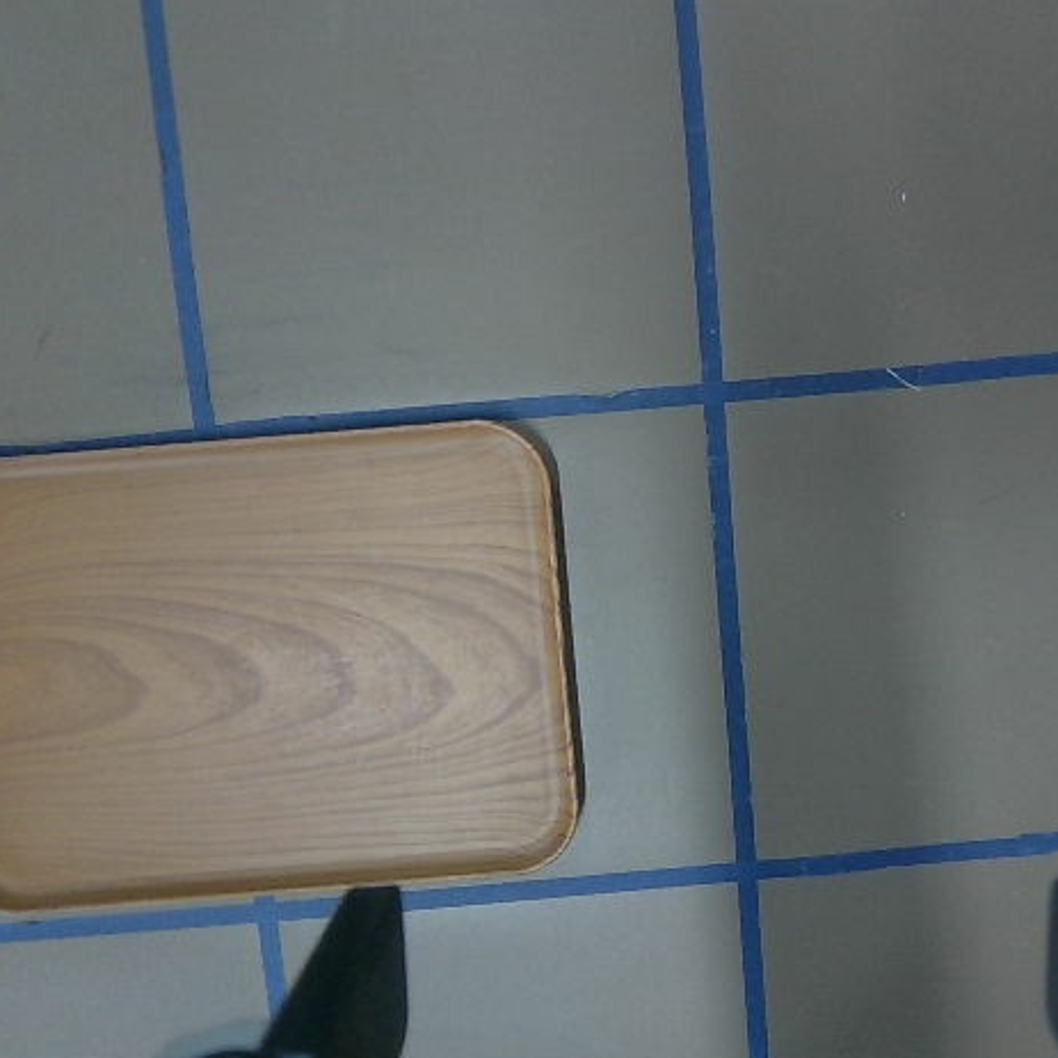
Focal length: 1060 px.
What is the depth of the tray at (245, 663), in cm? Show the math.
True span ≈ 22.4 cm
Edges: (225, 443), (259, 891)
Span in pixels = √((259 − 225)² + (891 − 443)²) = 449 px
Distance from the camera = focal length × true span ÷ span in pixels = 1060 × 22.4 ÷ 449 = 52.9 cm
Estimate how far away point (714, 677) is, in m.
0.52
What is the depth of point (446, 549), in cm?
51.2
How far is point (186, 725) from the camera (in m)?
0.52
